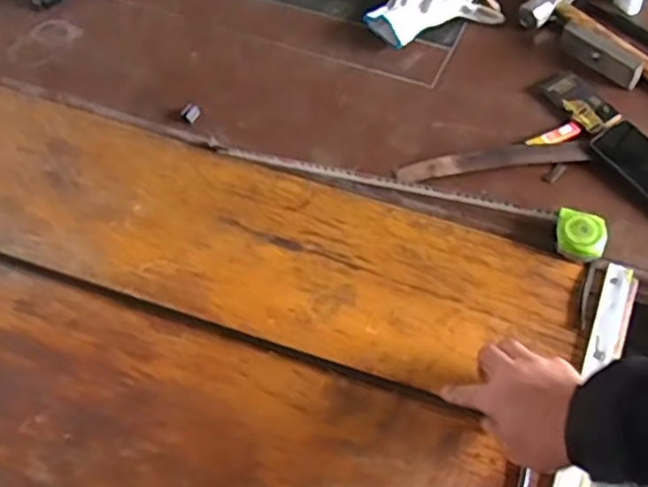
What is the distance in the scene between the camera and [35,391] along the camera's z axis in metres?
0.812

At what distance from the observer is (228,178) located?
3.008 feet

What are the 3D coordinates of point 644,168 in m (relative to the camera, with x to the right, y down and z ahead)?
(0.397, -0.093, 0.822)

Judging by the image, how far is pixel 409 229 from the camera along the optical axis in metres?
0.838

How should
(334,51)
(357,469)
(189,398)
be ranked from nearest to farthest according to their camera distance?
(357,469), (189,398), (334,51)

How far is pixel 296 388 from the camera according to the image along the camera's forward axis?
76.6cm

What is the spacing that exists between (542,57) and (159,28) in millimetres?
547

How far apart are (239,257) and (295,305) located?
0.304 feet

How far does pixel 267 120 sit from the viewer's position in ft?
3.085

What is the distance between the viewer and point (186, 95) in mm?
998

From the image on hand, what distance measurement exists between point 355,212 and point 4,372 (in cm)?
40.2

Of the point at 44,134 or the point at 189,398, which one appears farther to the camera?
the point at 44,134

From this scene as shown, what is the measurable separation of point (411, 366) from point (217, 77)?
493mm

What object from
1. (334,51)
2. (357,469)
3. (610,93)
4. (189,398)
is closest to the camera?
(357,469)

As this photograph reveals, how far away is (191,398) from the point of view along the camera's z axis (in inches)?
31.00

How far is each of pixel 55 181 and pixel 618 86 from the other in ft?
2.406

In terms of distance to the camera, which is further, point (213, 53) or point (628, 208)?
point (213, 53)

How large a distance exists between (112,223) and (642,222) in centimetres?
62.9

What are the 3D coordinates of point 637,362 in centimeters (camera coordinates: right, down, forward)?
(25.4, 9.8, 54.0)

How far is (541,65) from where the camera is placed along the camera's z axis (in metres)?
0.972

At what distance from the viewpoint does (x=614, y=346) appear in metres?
0.714

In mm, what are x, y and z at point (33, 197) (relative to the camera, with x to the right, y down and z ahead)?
(-337, -56, 945)

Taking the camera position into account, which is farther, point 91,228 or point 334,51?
point 334,51
